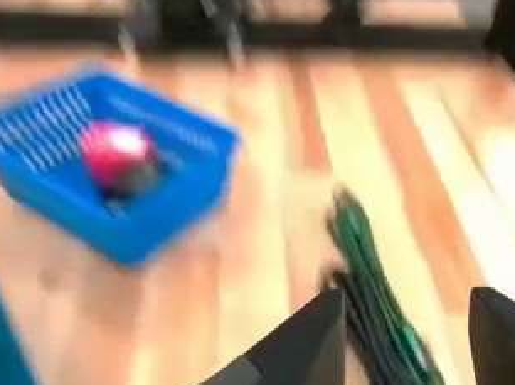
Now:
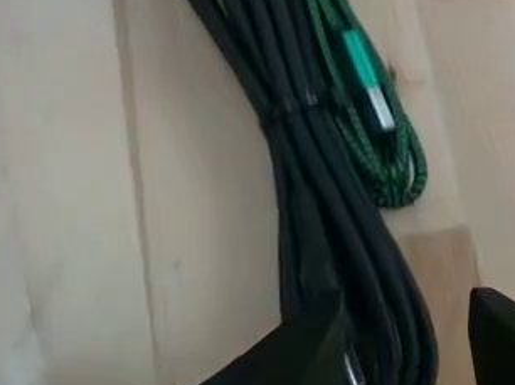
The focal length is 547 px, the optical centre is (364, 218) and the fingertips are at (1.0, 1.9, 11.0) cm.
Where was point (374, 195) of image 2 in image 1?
out of view
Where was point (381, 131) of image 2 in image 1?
[423, 372]
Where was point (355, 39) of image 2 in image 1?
[409, 331]
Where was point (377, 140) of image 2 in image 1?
[422, 375]
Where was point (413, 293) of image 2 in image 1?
out of view
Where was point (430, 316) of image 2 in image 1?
out of view
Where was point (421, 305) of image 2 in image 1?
out of view
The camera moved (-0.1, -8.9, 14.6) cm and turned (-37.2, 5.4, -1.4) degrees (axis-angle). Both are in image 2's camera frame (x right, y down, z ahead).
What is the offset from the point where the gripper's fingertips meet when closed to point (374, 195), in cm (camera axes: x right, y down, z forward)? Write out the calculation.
Match in image 1: out of view, so can't triangulate
Depth by eye ≈ 15.1 cm
Right of the camera = (x - centre x) * depth / focal length = (374 - 364) * 15.1 / 547 = 0.3 cm
Down from the camera = (y - centre y) * depth / focal length = (195 - 218) * 15.1 / 547 = -0.6 cm
From the fingertips = (right, down, depth) - fingertips = (0.3, -0.6, 15.1) - (1.0, 1.9, 11.0) = (-0.7, -2.5, 4.1) cm
Is that point where the fingertips would close? no
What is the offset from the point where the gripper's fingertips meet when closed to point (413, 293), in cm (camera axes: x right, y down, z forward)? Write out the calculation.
Match in image 1: out of view, so can't triangulate
Depth by eye ≈ 13.9 cm
Right of the camera = (x - centre x) * depth / focal length = (413 - 364) * 13.9 / 547 = 1.2 cm
Down from the camera = (y - centre y) * depth / focal length = (293 - 218) * 13.9 / 547 = 1.9 cm
From the fingertips = (right, down, depth) - fingertips = (1.2, 1.9, 13.9) - (1.0, 1.9, 11.0) = (0.2, 0.0, 2.9) cm
Is that point where the fingertips would close? no
